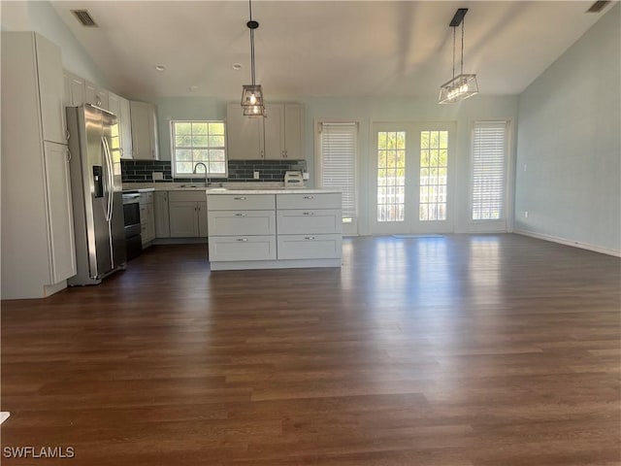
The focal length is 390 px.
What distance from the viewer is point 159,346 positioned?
2412 mm

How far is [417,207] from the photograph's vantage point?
7.22 m

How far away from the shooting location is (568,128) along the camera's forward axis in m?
5.81

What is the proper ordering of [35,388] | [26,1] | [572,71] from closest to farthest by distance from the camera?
[35,388] → [26,1] → [572,71]

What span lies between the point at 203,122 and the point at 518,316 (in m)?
5.87

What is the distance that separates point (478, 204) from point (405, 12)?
3869 millimetres

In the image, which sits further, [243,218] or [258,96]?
[243,218]

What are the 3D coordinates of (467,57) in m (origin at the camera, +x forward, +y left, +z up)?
(5.86, -2.37, 2.65)

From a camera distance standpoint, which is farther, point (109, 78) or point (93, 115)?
point (109, 78)

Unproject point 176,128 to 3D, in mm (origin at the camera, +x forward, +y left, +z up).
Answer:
(6855, 2378, 1845)

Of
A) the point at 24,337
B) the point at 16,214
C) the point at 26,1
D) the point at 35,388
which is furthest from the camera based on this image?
the point at 26,1

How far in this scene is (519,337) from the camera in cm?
249

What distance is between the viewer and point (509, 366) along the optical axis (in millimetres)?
2094

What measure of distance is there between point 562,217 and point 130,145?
22.6 feet

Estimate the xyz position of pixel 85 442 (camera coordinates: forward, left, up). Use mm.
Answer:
(1514, 877, -817)

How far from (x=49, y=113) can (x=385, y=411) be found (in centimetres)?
368

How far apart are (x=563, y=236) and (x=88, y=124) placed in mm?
6572

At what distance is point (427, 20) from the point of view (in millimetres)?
4973

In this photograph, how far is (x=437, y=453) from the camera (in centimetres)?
143

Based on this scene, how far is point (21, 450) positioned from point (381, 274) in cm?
333

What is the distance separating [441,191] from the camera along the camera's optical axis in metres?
7.22

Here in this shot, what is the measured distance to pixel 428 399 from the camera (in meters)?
1.78

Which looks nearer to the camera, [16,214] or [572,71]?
[16,214]
